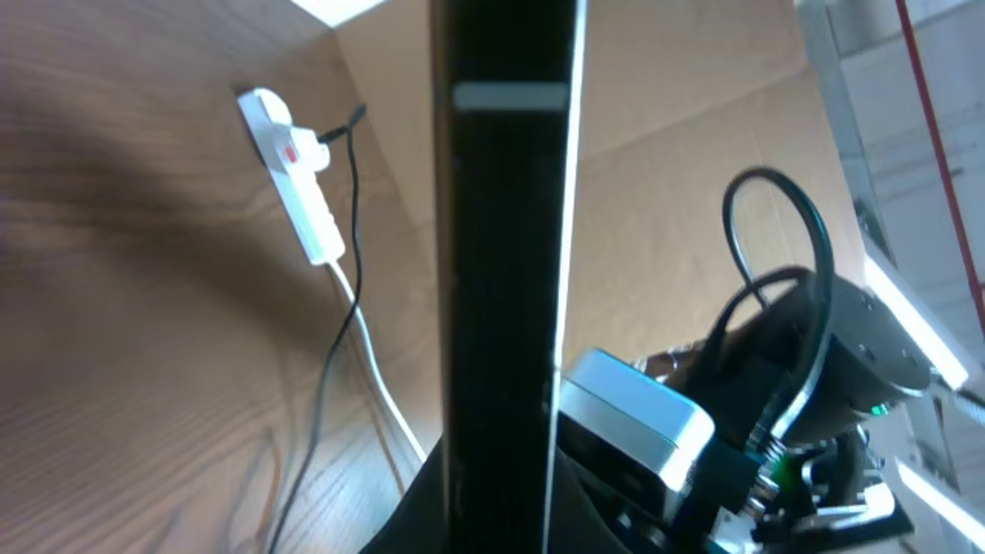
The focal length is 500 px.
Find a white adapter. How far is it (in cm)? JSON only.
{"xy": [296, 156], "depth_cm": 54.2}
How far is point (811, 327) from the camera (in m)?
0.19
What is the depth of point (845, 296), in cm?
21.0
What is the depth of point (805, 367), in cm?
18.3
